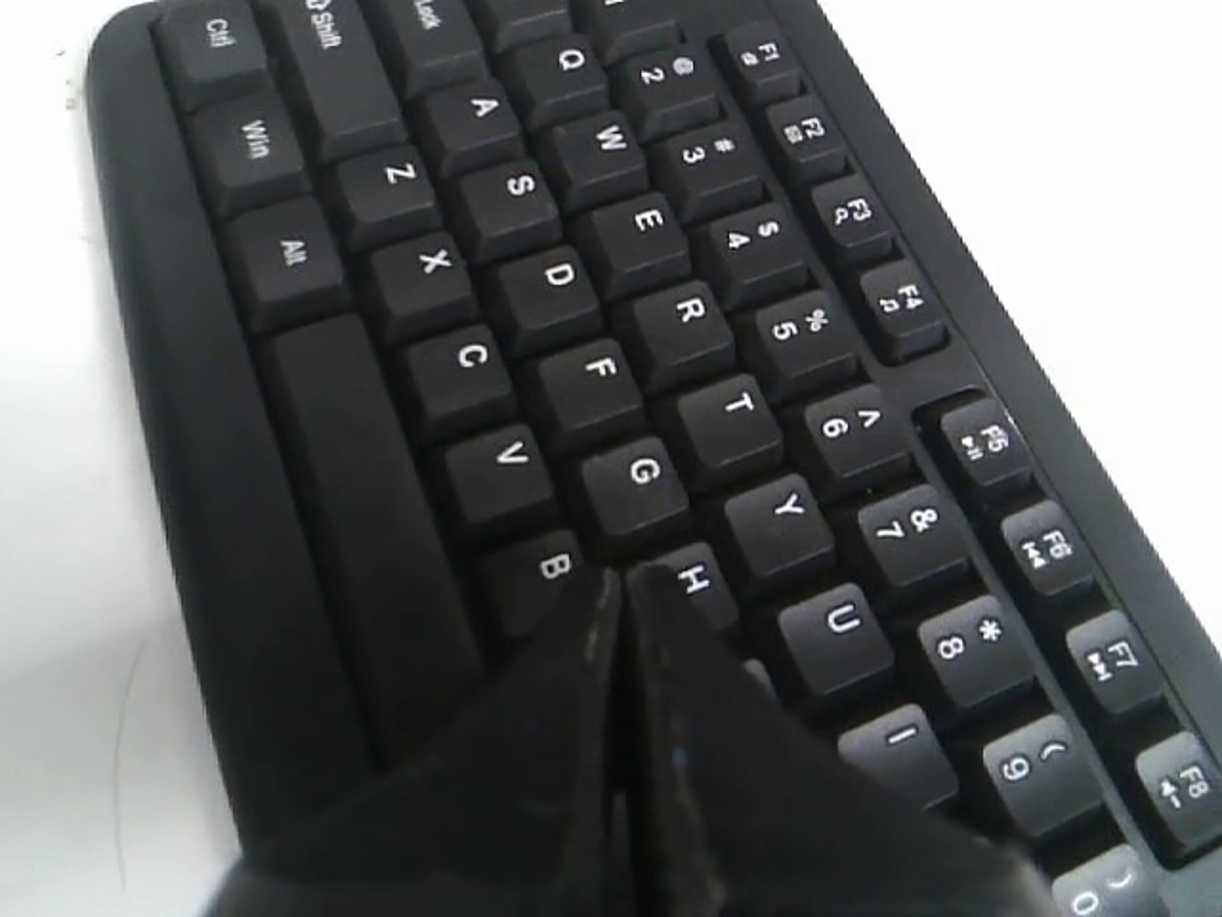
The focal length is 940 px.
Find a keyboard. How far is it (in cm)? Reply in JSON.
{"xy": [510, 295], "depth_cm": 15.8}
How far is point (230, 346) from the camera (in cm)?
15.6
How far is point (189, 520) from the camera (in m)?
0.147
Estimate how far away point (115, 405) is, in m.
0.166
